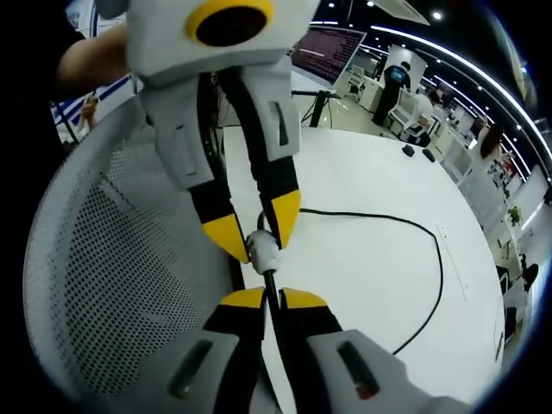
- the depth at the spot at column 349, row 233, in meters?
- 0.331 meters.
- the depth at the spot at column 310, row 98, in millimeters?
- 1648 millimeters.
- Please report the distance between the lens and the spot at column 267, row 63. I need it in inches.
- 2.8 inches.
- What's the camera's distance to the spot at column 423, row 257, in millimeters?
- 322 millimeters.
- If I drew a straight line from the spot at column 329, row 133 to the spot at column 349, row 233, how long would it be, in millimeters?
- 388 millimeters.
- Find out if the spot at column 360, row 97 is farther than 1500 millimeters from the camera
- Yes.
